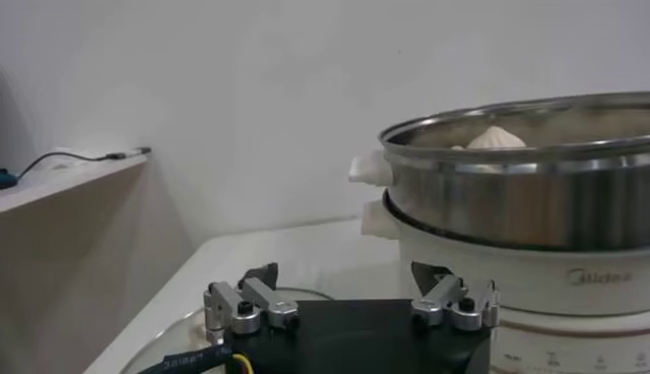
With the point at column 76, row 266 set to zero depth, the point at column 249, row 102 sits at -16.2 centimetres.
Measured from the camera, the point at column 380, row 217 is 36.8 centimetres away.
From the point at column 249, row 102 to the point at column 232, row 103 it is 3.7 centimetres.
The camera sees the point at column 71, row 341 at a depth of 93.4 centimetres.
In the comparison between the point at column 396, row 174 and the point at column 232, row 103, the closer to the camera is the point at column 396, row 174.
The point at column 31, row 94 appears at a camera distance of 72.9 centimetres.
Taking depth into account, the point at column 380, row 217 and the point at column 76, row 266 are 86.7 centimetres apart.
